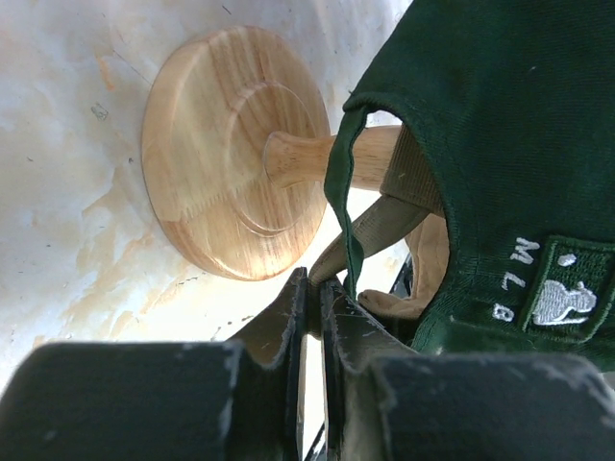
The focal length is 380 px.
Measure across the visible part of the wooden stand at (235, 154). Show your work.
Real size: about 14.1 cm
Edges: (220, 275), (252, 27)
Size in the image = sqrt((252 - 220)^2 + (275 - 27)^2) = 250 px
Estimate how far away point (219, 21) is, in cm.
21.7
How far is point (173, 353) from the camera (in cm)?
3.4
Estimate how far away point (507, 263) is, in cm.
12.5
